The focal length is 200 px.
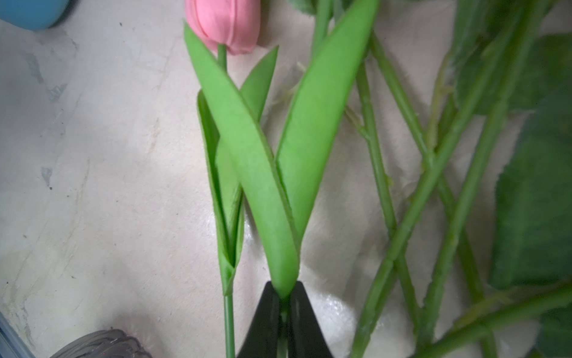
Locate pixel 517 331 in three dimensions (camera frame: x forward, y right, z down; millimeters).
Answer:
(92, 103, 63)

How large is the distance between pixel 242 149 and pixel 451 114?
87 millimetres

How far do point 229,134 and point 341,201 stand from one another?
67 mm

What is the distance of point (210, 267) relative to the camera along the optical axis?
139 millimetres

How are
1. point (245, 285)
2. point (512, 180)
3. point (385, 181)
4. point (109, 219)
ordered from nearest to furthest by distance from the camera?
point (512, 180) < point (385, 181) < point (245, 285) < point (109, 219)

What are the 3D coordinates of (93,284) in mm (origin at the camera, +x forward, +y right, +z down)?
(176, -168, 86)

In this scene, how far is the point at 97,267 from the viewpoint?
174mm

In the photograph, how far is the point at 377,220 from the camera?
10.7 cm

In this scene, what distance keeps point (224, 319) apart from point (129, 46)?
0.198 metres

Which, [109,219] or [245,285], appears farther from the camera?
[109,219]

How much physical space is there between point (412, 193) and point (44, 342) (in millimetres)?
353

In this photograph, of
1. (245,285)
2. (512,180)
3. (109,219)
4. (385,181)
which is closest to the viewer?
(512,180)

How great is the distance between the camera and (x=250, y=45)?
0.107 m

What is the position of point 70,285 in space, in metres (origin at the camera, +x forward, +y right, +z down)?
(0.186, -0.199, 0.092)

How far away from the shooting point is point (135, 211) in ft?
0.516

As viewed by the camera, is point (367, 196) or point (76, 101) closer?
point (367, 196)

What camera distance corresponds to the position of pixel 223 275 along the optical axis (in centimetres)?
10.7

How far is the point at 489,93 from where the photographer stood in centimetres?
7.7

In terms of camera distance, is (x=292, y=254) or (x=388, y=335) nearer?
(x=292, y=254)

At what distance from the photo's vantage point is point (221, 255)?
0.341ft

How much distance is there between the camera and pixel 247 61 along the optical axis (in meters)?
0.123

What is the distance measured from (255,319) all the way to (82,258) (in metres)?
0.202

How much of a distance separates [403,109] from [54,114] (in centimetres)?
27.9
